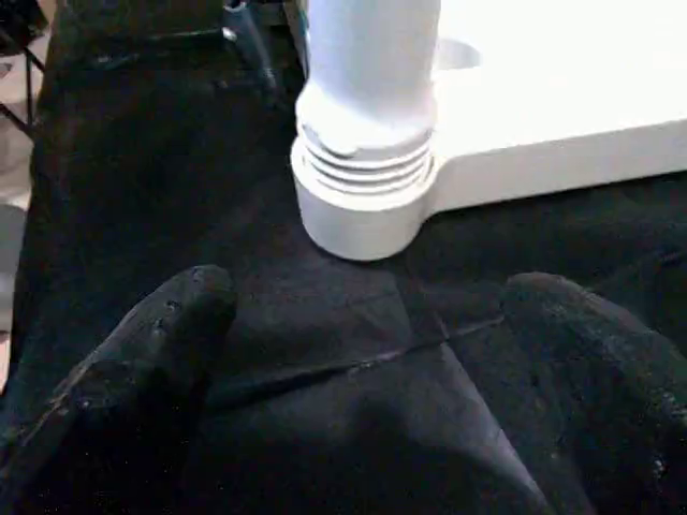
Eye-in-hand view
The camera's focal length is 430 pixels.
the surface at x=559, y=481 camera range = 0.131 m.
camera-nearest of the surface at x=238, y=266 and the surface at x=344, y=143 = The surface at x=344, y=143.
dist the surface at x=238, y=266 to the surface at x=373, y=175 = 0.081 m.
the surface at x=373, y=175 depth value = 0.122 m.
